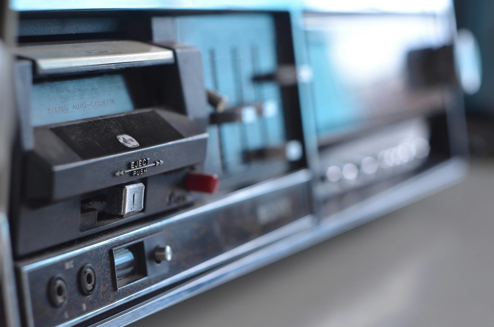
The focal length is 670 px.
- Set the gripper width for the cassette compartment: how wide is it? No need to be exact. Say it as you would aloud.
- Eleven centimetres.
- what length is the recessed slot @ (129, 264)
No need to be exact. Say it as you would aloud.
- Two centimetres.
